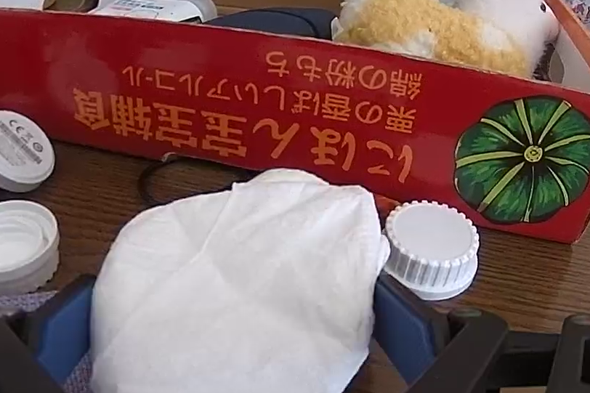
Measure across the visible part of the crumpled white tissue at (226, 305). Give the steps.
Real size ~ 6.7 cm
Edges: (89, 320), (374, 291)
Apparent size = sqrt((374 - 89)**2 + (320 - 291)**2) = 286 px
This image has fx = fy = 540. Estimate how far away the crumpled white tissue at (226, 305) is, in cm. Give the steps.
Distance from the camera = focal length * real size / apparent size = 540 * 6.7 / 286 = 12.7 cm
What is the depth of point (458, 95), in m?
0.185
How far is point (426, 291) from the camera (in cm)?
18.1
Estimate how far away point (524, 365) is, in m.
0.080
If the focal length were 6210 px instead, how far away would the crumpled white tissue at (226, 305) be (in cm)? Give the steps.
Distance from the camera = focal length * real size / apparent size = 6210 * 6.7 / 286 = 145.5 cm
